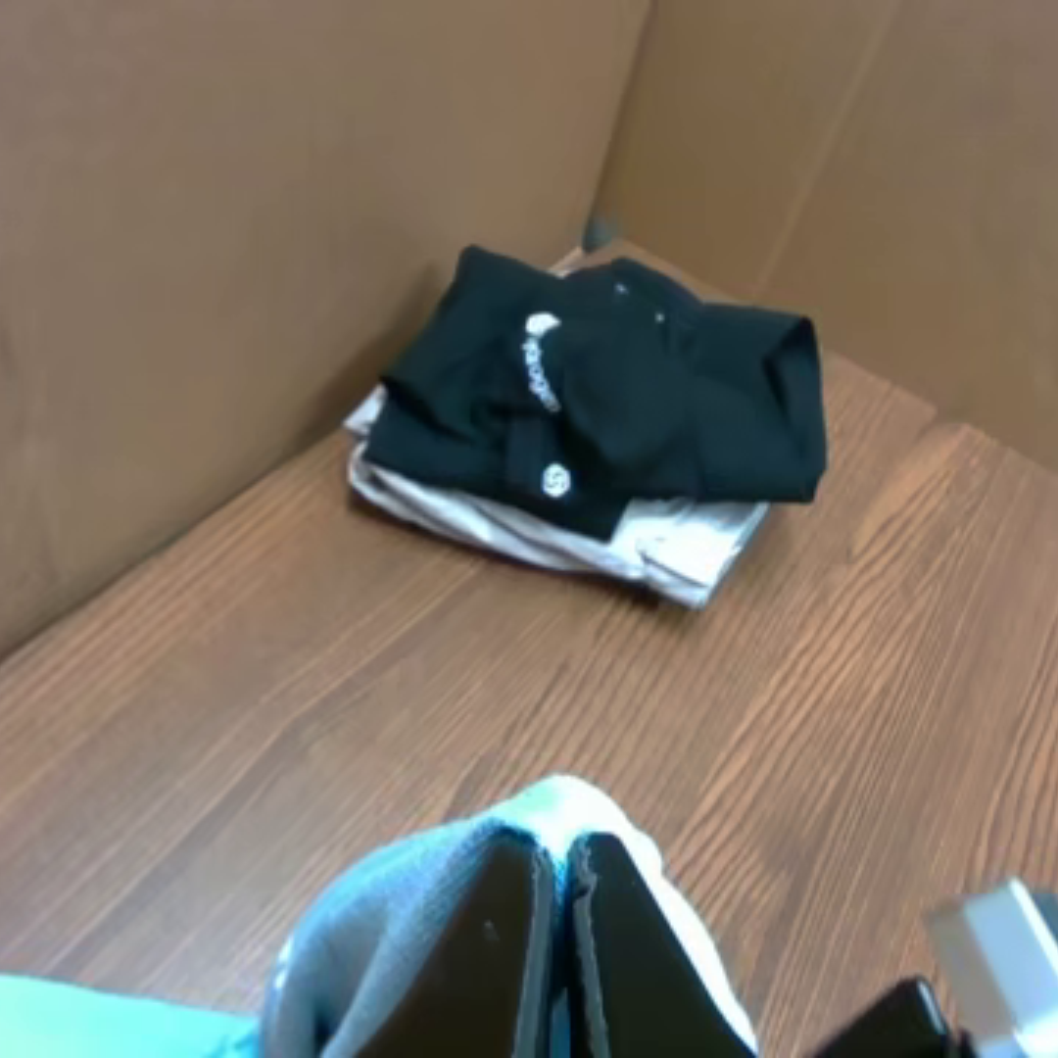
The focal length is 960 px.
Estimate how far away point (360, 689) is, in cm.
59.3
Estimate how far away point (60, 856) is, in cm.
49.0
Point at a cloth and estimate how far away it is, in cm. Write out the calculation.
Position in the image: (595, 395)
Endpoints: (418, 337), (823, 467)
Size in pixels = √((823 − 418)² + (467 − 337)²) = 425 px
True size ≈ 28.9 cm
Depth = focal length × true size / size in pixels = 960 × 28.9 / 425 = 65.3 cm
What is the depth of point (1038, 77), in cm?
73.7
